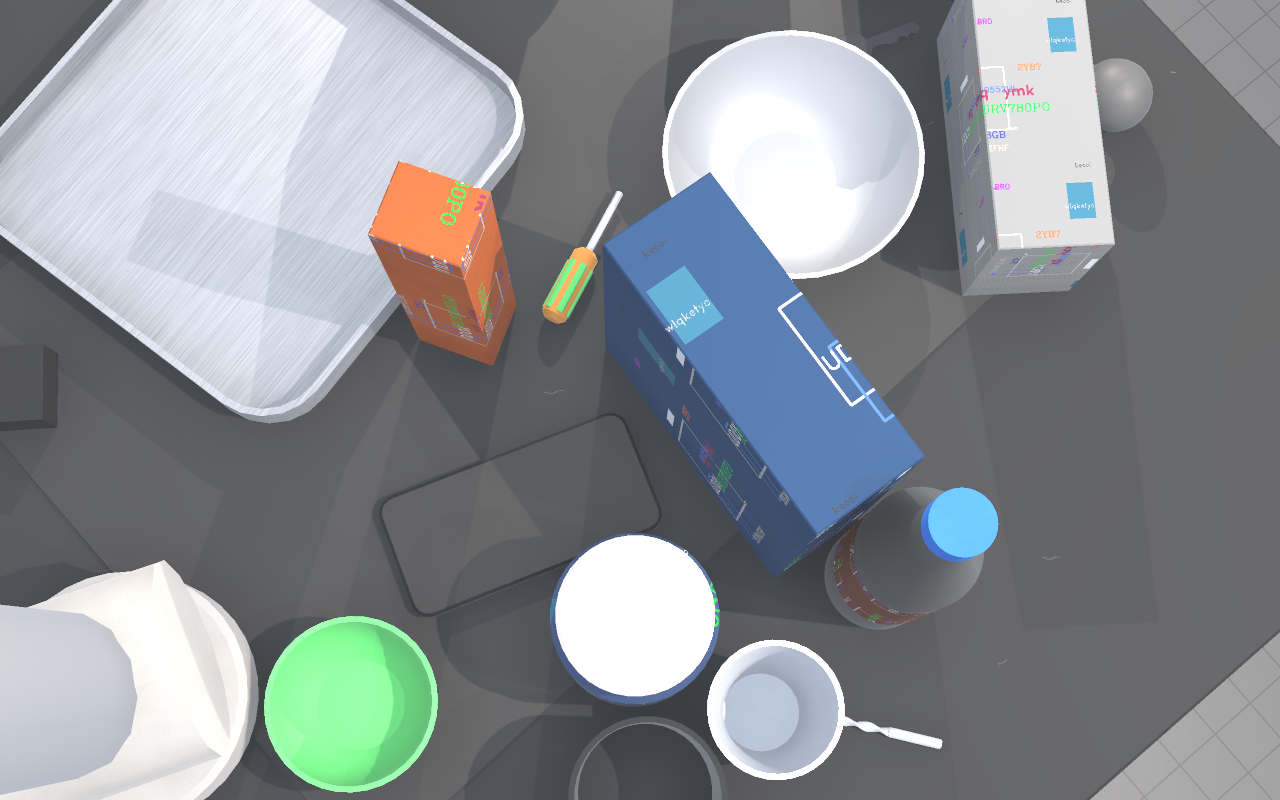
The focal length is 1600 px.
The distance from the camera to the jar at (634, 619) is 31 inches.
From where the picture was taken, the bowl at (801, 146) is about 38 inches away.
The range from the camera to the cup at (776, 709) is 35 inches.
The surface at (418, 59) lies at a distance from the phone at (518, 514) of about 11 inches.
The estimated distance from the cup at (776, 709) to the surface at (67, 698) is 15 inches.
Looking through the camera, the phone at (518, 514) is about 36 inches away.
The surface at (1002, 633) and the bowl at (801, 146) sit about 12 inches from each other.
